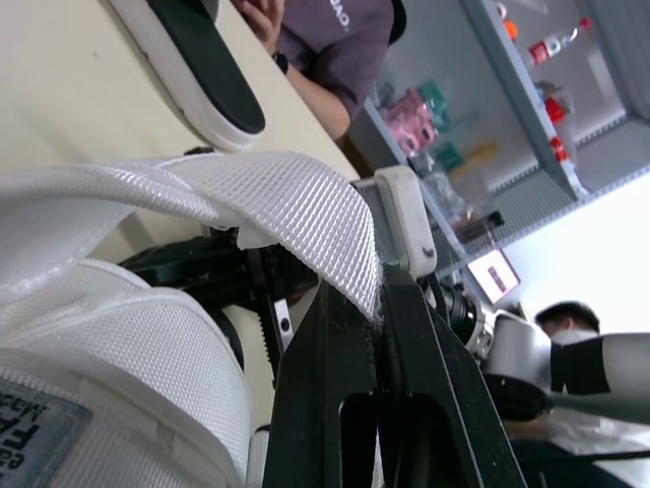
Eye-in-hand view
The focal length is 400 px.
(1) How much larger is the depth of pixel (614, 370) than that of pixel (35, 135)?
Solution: 10.6 centimeters.
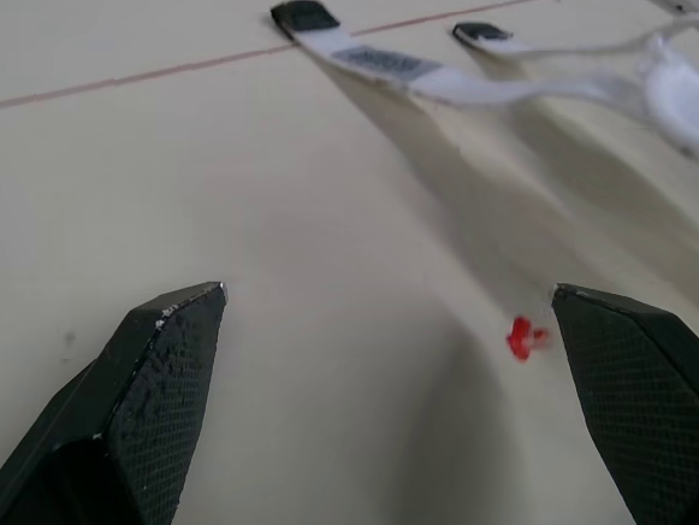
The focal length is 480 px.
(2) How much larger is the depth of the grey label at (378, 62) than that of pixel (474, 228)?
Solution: 4.5 centimeters.
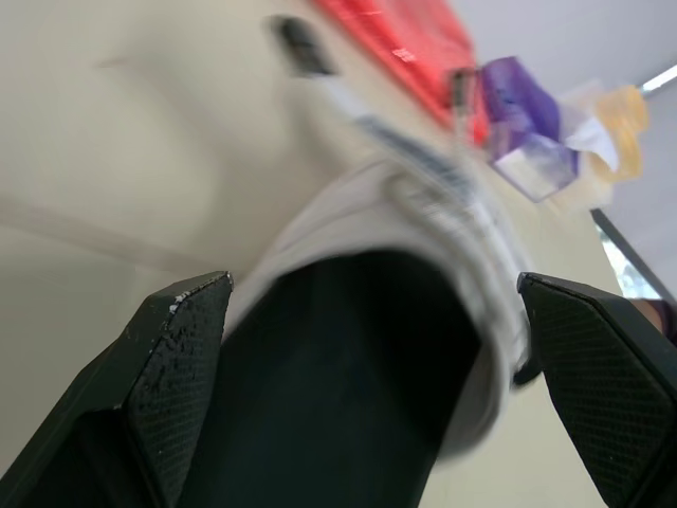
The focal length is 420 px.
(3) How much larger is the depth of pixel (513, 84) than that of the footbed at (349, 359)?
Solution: 29.1 centimeters.
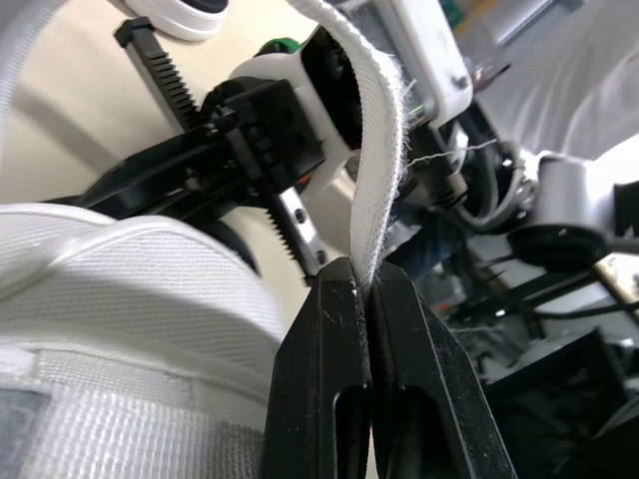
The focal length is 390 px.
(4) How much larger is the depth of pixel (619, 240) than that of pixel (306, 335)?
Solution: 20.1 centimeters.
